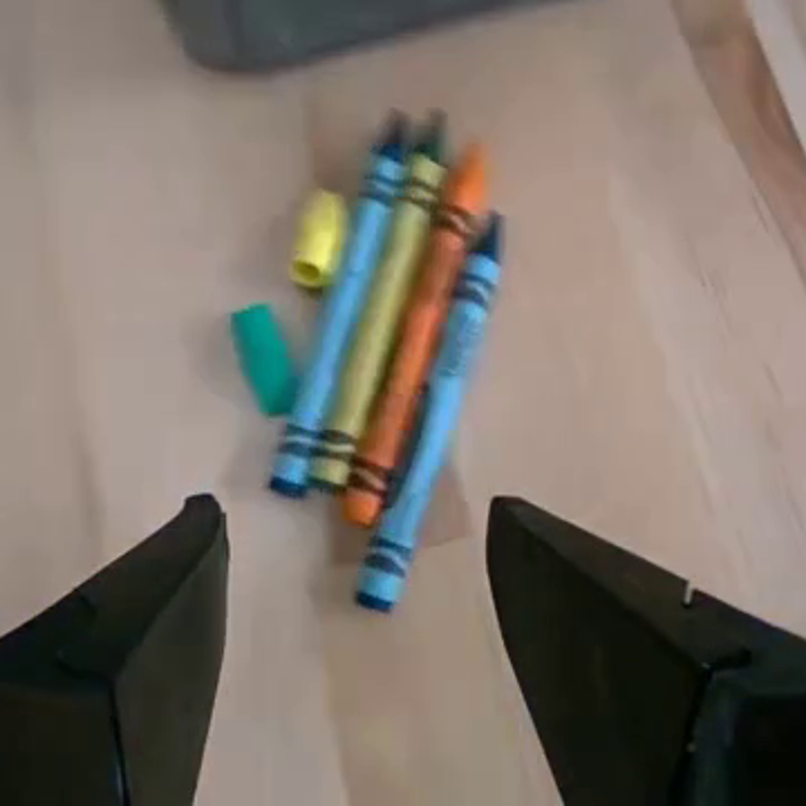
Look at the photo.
L/R offset to the green stub at (267, 357) (inches): left by 0.7
fingertips to the yellow stub at (321, 238) (inches): 3.1
